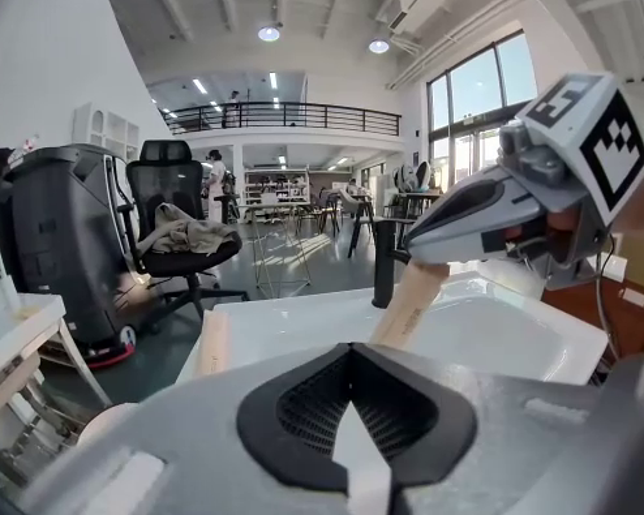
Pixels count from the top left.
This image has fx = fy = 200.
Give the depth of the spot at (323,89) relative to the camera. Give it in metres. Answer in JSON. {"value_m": 4.94}
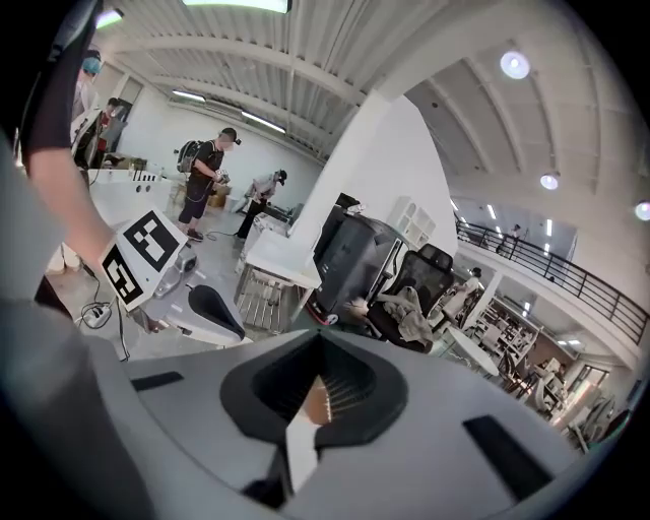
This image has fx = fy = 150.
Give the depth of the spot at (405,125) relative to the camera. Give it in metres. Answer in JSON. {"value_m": 2.09}
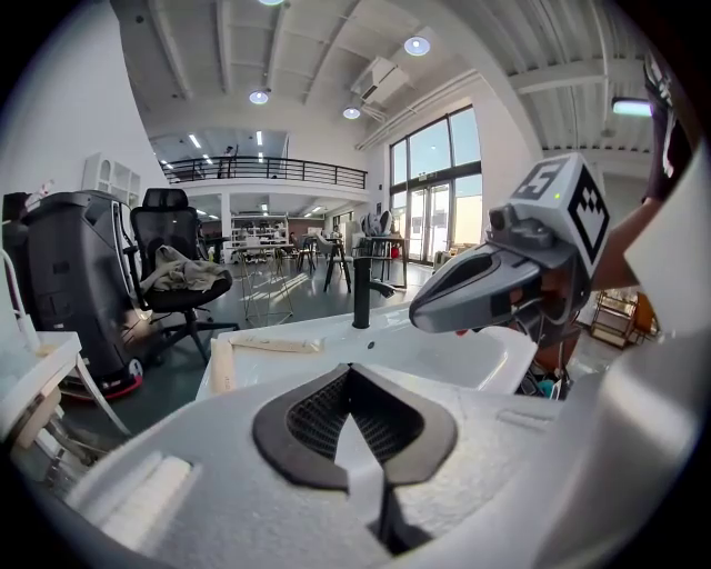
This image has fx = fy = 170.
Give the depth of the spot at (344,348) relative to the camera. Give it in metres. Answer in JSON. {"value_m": 0.37}
